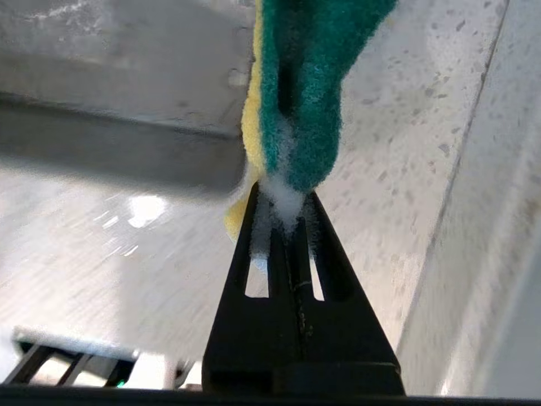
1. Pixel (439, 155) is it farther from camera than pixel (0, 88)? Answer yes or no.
No
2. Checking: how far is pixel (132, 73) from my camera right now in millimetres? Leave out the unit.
374
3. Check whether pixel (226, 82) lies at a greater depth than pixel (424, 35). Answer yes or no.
Yes
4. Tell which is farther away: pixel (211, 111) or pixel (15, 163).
pixel (211, 111)
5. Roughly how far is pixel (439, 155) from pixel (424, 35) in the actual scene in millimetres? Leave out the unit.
55
